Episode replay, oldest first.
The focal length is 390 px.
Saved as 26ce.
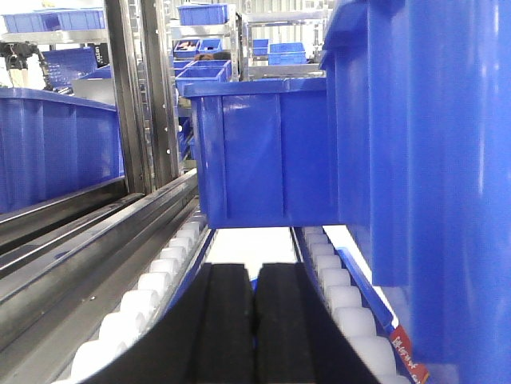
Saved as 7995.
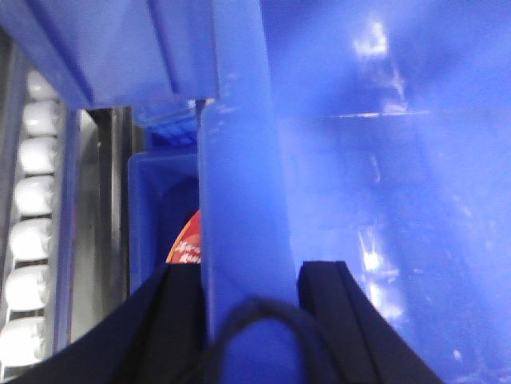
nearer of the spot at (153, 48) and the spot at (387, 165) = spot at (153, 48)
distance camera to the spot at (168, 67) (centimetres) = 27
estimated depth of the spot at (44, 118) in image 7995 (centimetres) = 33
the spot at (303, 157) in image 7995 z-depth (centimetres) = 31
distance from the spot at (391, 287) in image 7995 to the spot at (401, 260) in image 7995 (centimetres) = 2
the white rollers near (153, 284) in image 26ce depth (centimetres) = 39
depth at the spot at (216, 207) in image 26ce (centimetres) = 52
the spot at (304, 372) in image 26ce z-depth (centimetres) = 7
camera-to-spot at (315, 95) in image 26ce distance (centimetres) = 44
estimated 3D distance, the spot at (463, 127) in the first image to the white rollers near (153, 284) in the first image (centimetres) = 33
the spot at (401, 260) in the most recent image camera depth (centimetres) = 28
